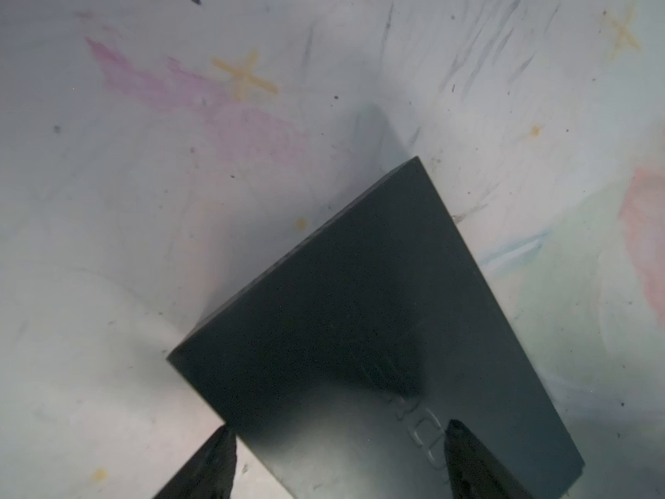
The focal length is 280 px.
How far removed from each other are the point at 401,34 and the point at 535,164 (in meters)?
0.09

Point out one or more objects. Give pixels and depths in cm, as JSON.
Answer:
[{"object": "box", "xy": [360, 323], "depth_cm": 9.7}]

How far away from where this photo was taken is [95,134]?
3.95 inches

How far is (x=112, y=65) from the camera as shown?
102mm

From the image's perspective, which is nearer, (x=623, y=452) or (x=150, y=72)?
(x=150, y=72)

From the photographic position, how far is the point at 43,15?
3.82 inches

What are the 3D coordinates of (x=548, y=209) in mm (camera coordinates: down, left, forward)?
(-19, -116, 149)

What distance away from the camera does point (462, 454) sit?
0.239 feet

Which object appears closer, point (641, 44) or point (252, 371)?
point (252, 371)

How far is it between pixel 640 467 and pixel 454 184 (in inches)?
8.99

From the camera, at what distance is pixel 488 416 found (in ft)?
0.37

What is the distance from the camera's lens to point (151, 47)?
0.10 meters

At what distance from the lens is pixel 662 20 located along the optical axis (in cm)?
16.5

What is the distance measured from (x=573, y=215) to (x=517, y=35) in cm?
9.1

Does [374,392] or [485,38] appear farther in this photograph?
[485,38]

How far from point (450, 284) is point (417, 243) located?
0.02 metres

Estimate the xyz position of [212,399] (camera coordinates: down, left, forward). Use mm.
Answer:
(44, 38, 85)

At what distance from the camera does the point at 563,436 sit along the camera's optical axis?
12.2 centimetres
